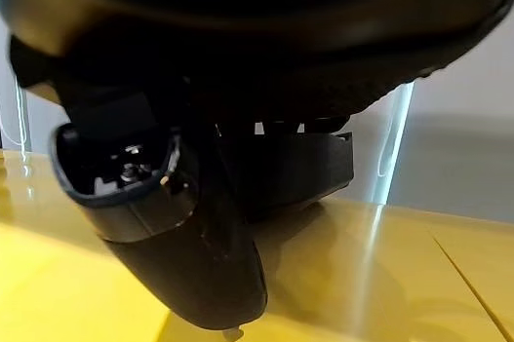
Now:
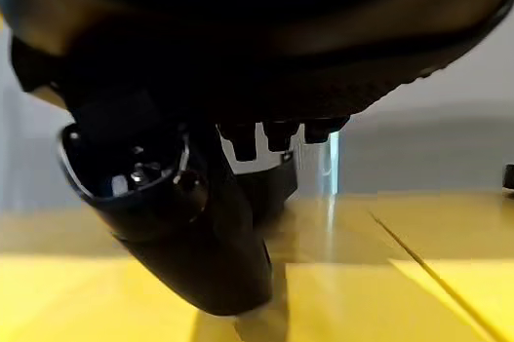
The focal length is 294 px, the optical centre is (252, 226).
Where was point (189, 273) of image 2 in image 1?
on the gripper
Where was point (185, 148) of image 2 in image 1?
on the gripper
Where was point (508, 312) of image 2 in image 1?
out of view
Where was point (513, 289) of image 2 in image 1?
out of view
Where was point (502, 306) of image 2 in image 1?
out of view
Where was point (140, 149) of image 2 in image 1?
on the gripper
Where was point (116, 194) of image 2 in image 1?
on the gripper
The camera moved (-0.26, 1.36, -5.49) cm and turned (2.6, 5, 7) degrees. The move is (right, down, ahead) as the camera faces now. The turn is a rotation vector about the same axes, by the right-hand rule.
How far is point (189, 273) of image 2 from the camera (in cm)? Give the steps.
Same point in image 1: it moves with the camera, so can't triangulate
Depth by eye ≈ 7.1 cm
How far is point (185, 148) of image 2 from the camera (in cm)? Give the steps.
Same point in image 1: it moves with the camera, so can't triangulate
Depth by eye ≈ 5.9 cm
